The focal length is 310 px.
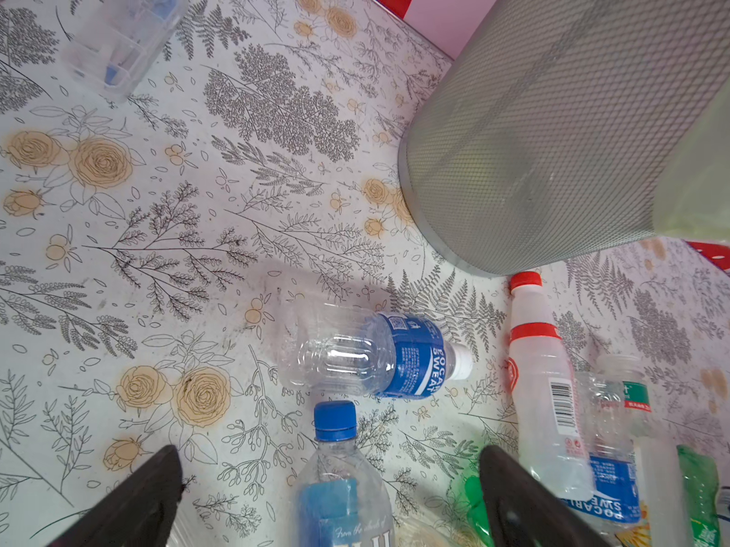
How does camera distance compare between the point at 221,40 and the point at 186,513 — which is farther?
the point at 221,40

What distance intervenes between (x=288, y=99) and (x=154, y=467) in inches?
12.60

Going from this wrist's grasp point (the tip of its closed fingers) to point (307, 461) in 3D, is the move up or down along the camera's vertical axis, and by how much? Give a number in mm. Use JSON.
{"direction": "down", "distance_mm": 84}

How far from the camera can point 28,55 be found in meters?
0.214

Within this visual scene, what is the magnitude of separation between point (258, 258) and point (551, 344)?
292 millimetres

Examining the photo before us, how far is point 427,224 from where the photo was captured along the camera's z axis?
0.333 m

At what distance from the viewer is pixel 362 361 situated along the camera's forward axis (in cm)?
21.4

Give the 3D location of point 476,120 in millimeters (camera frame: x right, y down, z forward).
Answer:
(85, -111, 256)

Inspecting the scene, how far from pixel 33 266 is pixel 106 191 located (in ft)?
0.221

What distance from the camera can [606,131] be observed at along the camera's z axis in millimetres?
199

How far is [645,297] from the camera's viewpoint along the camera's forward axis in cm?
52.2

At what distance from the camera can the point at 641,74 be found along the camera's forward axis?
6.98 inches

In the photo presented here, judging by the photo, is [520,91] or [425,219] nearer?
[520,91]

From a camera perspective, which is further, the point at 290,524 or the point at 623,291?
the point at 623,291

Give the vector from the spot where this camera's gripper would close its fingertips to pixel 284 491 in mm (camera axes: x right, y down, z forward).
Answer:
(-51, 99, 128)

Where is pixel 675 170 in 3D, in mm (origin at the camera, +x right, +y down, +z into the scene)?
(166, -51, 187)

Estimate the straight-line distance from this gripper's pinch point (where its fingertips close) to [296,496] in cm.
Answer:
16.8

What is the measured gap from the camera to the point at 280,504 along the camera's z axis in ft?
0.708

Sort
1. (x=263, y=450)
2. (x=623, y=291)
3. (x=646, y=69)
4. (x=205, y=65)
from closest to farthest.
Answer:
(x=646, y=69) < (x=263, y=450) < (x=205, y=65) < (x=623, y=291)

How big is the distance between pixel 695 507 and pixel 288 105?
0.575 m

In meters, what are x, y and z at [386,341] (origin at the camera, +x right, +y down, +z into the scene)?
(0.014, 0.047, 0.225)

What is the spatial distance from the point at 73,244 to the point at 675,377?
0.749m

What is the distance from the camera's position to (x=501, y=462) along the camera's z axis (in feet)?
0.279

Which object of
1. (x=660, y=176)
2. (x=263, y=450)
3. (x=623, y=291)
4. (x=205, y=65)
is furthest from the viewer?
(x=623, y=291)

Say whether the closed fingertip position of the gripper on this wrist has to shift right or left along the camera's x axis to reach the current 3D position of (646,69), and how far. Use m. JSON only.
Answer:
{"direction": "right", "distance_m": 0.150}

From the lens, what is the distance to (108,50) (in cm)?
23.1

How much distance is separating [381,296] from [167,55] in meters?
0.284
